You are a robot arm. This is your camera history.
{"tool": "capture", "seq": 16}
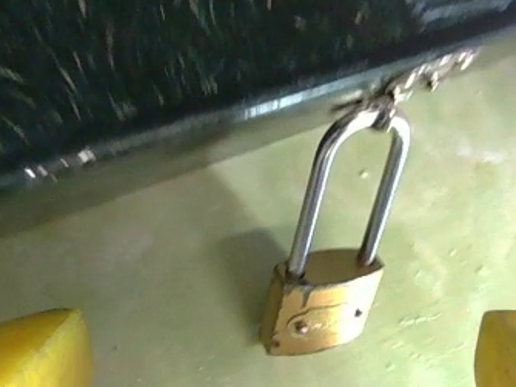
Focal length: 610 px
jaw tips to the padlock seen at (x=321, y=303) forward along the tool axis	4.2 cm
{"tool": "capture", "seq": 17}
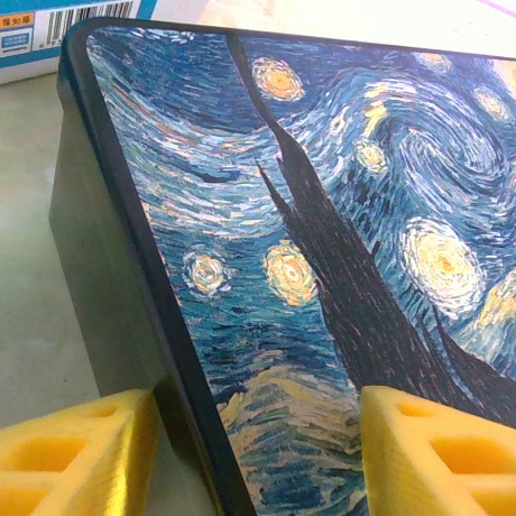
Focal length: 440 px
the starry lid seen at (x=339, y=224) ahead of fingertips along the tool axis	3.3 cm
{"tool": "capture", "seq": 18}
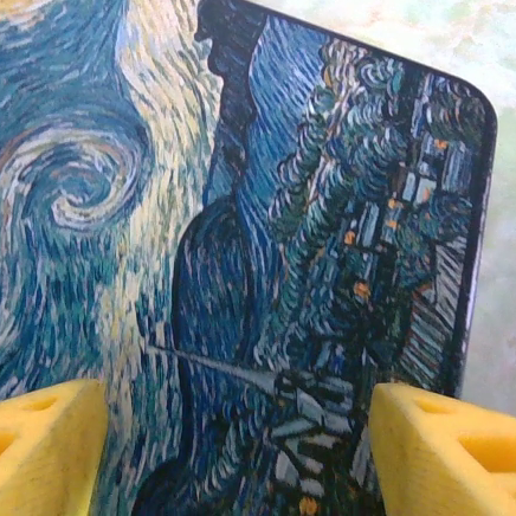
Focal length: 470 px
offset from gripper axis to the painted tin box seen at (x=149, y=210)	left: 2.1 cm and up: 2.3 cm
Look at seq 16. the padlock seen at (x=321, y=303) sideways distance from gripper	right: 1.0 cm
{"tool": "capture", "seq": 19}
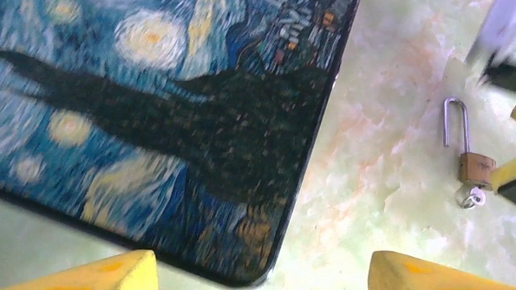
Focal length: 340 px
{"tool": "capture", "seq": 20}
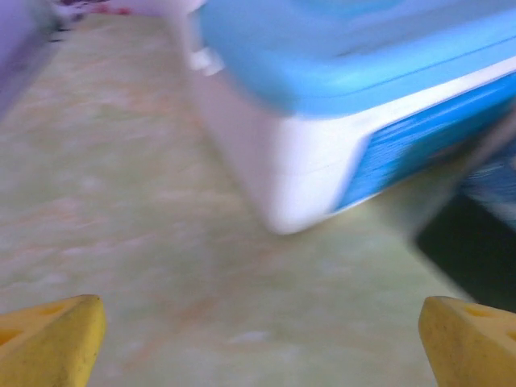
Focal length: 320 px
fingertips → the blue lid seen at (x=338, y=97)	7.3 cm
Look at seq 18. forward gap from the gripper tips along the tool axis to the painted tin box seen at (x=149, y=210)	3.0 cm
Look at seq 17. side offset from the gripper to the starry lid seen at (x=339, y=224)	right: 2.1 cm
